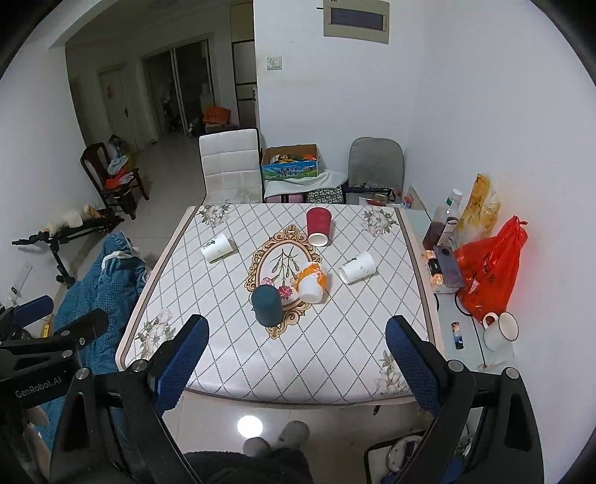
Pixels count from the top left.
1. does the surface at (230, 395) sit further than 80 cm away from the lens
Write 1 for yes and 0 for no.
0
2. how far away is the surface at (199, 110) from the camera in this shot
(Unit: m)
Looks like 3.307 m.
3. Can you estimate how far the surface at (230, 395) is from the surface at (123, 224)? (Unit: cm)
They're about 228.5 cm apart.
